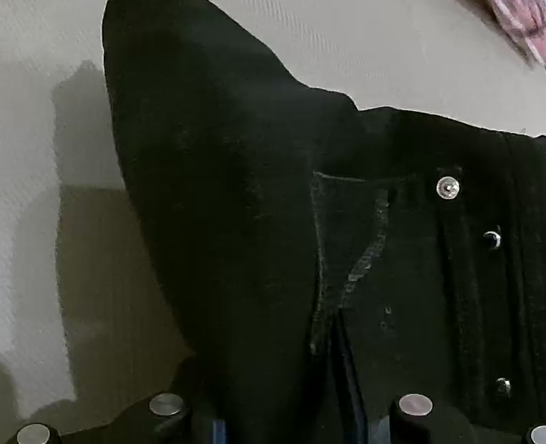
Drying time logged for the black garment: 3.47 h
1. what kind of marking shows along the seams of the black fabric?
faded, lighter worn lines
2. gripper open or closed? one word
Open
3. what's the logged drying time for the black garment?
3.47 h
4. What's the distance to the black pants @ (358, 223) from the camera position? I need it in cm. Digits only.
13.5
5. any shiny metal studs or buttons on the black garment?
Yes, there are shiny metal ones on its right side.
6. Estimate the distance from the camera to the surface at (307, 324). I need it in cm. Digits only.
11.1
